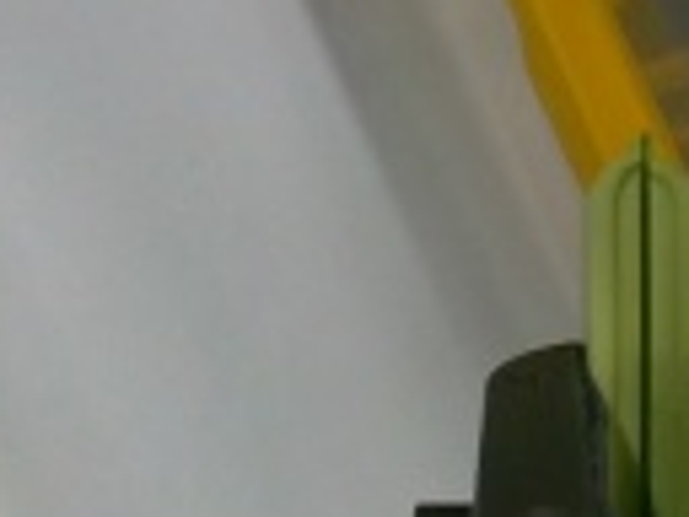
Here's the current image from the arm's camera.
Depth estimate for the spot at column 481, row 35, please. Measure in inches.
around 11.1 inches
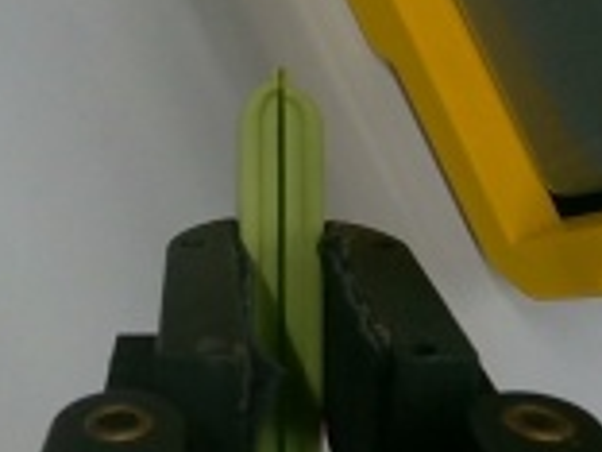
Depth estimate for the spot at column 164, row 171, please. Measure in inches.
around 8.5 inches
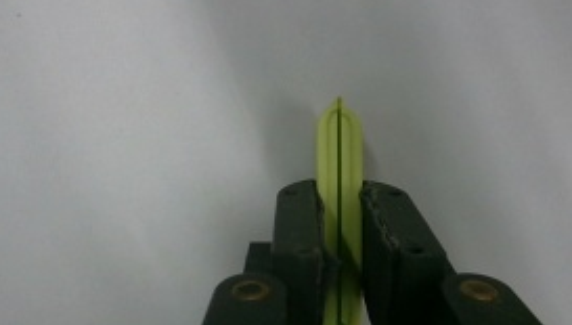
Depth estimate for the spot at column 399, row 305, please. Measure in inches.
around 2.8 inches
